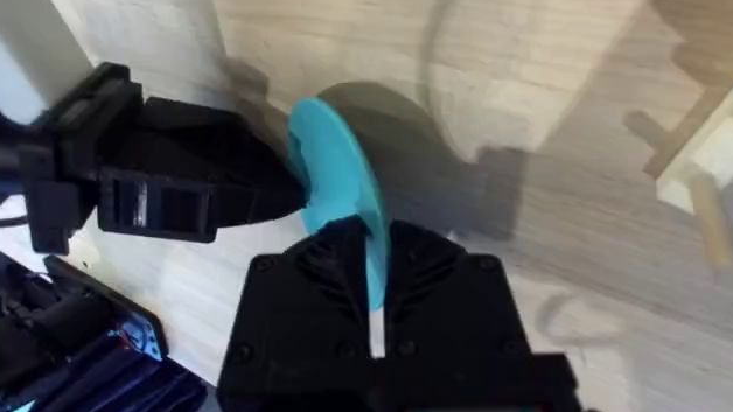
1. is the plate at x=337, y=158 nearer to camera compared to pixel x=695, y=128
No
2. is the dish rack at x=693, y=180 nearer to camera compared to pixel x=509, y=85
Yes
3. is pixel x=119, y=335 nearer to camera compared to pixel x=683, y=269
No
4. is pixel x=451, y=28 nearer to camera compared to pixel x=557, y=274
Yes
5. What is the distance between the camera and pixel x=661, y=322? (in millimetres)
201 mm
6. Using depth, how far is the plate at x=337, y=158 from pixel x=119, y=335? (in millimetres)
470 mm
